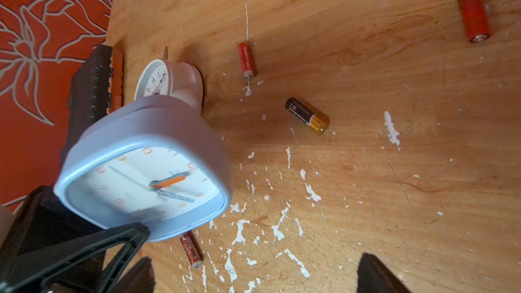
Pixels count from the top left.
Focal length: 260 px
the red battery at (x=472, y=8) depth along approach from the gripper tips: 14.1 centimetres
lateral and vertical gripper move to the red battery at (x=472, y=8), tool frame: right: 15.2 centimetres, up: 7.0 centimetres
